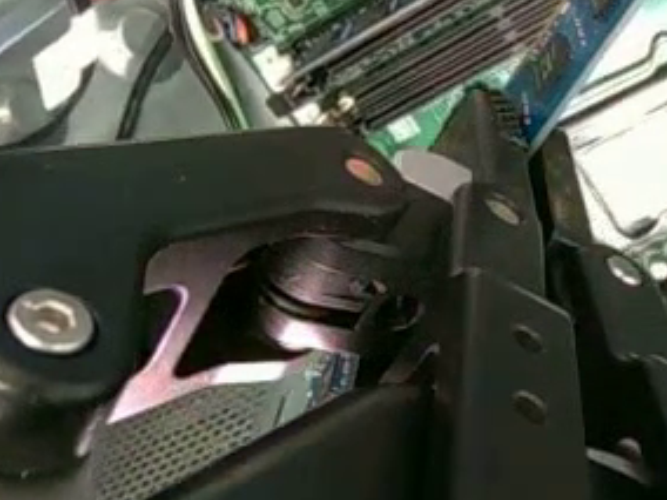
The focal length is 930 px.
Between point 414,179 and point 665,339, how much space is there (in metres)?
0.042

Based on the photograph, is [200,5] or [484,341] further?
[200,5]

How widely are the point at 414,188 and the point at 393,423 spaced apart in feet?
0.168

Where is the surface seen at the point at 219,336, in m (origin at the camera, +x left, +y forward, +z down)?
(0.013, 0.112, 0.010)

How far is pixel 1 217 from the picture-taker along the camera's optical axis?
84mm

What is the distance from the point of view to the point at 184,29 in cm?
26.8

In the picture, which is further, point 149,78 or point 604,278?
point 149,78

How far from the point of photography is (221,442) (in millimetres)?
241

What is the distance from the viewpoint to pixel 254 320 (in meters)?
0.115

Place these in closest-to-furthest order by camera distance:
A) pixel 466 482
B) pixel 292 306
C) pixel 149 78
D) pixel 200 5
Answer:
pixel 466 482 < pixel 292 306 < pixel 200 5 < pixel 149 78

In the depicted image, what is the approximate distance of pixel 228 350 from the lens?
0.111 m

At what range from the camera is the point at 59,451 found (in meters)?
0.077

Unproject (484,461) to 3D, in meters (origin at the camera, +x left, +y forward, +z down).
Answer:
(-0.012, 0.076, 0.017)

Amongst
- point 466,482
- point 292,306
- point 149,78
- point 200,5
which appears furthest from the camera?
point 149,78

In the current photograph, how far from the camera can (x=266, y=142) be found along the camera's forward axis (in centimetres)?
11.3

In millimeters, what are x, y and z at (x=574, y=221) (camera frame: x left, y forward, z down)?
(-37, 141, -4)

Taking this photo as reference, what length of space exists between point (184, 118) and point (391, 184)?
19.3cm

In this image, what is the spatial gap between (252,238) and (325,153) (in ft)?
0.063

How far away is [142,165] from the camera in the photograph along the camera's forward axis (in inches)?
3.90

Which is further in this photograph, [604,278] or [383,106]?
[383,106]

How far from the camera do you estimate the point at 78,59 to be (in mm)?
211

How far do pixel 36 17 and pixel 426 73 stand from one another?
0.365 feet
